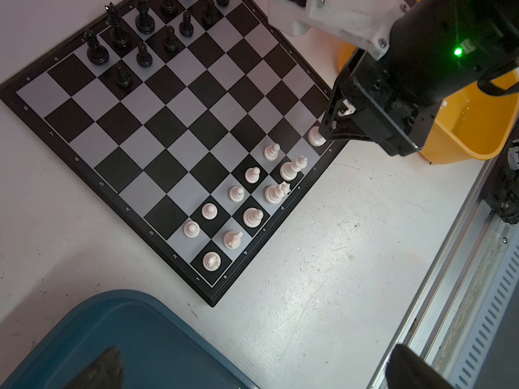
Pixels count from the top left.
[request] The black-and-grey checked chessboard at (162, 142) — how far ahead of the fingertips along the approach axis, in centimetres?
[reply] 22.7 centimetres
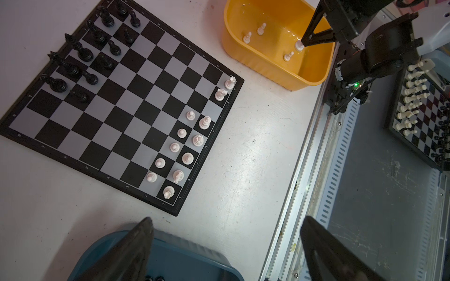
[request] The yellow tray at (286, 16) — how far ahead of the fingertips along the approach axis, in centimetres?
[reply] 38.5 centimetres
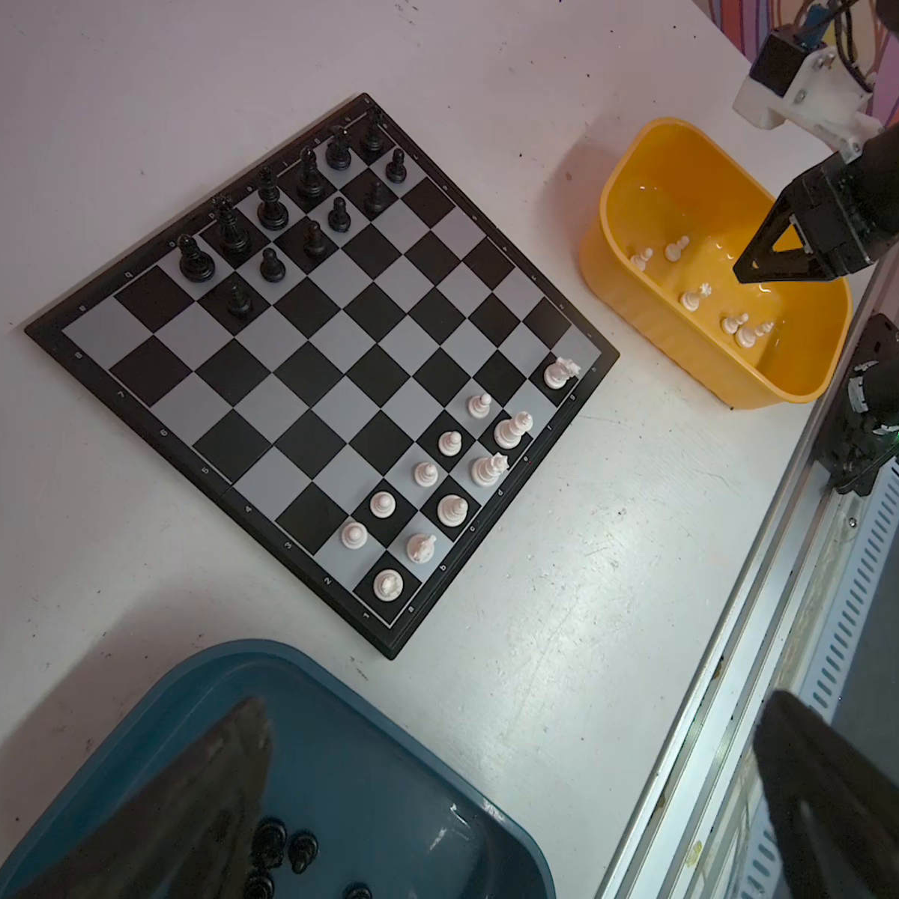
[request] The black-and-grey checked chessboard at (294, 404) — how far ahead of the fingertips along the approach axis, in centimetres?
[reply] 24.6 centimetres
